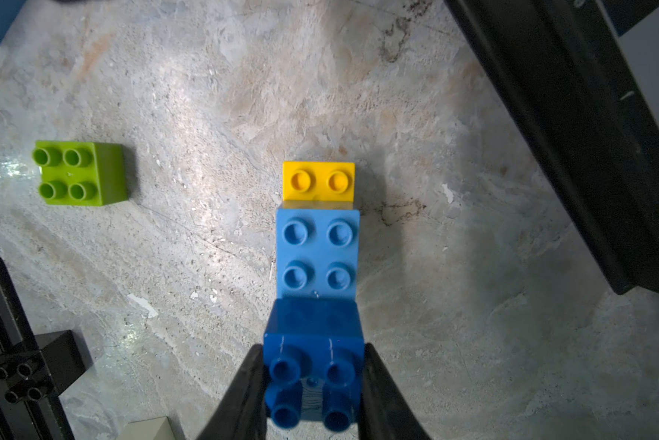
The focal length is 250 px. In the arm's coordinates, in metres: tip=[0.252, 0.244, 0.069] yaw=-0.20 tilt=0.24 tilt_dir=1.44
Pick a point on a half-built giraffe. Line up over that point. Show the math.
Half-built giraffe: at (317, 253)
Where the gripper would land: (310, 356)
Error right in the picture ~ 0.003 m
Error up in the picture ~ 0.036 m
Picture right, in the arm's axes = (cos(yaw), sin(yaw)) = (cos(-0.20), sin(-0.20)) = (0.980, -0.199)
Picture up, in the arm's axes = (-sin(yaw), cos(yaw)) = (0.199, 0.980)
Move = error right * picture right + error up * picture up = 0.003 * (0.980, -0.199) + 0.036 * (0.199, 0.980) = (0.010, 0.035) m
Goal = tip + move = (0.252, 0.244) + (0.010, 0.035) = (0.262, 0.279) m
Length of the move = sqrt(0.010**2 + 0.035**2) = 0.036 m
Lined up to begin with (within 0.02 m)? 0.036 >= 0.02, so no
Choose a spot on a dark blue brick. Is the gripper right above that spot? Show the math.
Dark blue brick: at (313, 326)
Where the gripper would land: (310, 356)
Error right in the picture ~ 0.002 m
Error up in the picture ~ 0.021 m
Picture right, in the arm's axes = (cos(yaw), sin(yaw)) = (cos(-0.20), sin(-0.20)) = (0.980, -0.199)
Picture up, in the arm's axes = (-sin(yaw), cos(yaw)) = (0.199, 0.980)
Move = error right * picture right + error up * picture up = 0.002 * (0.980, -0.199) + 0.021 * (0.199, 0.980) = (0.006, 0.020) m
Goal = tip + move = (0.252, 0.244) + (0.006, 0.020) = (0.258, 0.264) m
Length of the move = sqrt(0.006**2 + 0.020**2) = 0.021 m
Lined up (within 0.02 m)? 0.021 >= 0.02, so no
